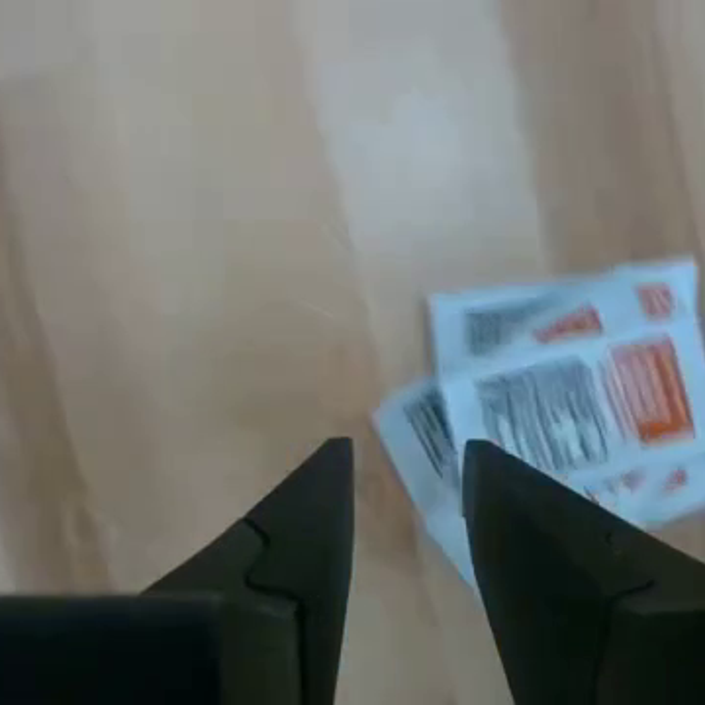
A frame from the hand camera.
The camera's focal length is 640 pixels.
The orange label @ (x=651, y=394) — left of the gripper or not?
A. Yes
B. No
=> B
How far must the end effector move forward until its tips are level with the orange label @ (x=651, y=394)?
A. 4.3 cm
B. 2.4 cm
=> A
